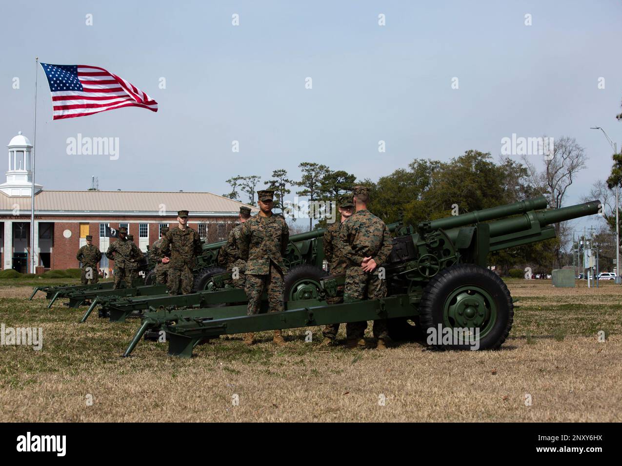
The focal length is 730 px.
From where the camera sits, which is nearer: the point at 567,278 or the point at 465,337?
the point at 465,337

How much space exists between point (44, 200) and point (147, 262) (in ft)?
189

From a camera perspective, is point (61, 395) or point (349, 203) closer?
point (61, 395)

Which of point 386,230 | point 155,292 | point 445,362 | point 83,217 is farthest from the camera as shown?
point 83,217

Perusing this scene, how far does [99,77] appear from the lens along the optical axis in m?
15.8

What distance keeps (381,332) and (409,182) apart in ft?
148

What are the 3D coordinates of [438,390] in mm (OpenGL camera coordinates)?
(946, -1173, -5448)

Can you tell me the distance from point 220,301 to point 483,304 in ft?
14.5

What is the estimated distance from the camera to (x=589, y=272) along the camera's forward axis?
3391cm

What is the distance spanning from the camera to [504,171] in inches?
1885

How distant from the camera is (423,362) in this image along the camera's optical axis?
22.5ft

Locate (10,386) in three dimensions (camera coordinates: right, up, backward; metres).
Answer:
(-2.36, -1.21, -5.74)

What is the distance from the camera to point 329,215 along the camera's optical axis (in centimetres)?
4241

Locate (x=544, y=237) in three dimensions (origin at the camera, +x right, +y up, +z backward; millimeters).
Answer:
(2870, -57, -9022)

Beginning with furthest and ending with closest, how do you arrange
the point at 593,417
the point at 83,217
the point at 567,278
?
the point at 83,217, the point at 567,278, the point at 593,417

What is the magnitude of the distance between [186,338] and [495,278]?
10.5ft

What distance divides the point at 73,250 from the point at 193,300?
6352 centimetres

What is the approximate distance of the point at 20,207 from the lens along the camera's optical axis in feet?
228

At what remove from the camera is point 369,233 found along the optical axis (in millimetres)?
7986

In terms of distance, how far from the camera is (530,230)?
29.0ft

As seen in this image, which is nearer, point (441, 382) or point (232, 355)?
point (441, 382)

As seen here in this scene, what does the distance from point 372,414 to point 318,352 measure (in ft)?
10.2

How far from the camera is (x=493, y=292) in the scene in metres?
7.48
